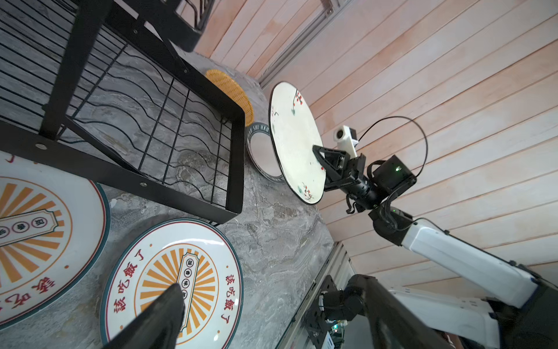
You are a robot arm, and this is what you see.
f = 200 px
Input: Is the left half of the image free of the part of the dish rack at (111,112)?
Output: No.
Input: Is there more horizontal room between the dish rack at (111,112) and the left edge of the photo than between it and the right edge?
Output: No.
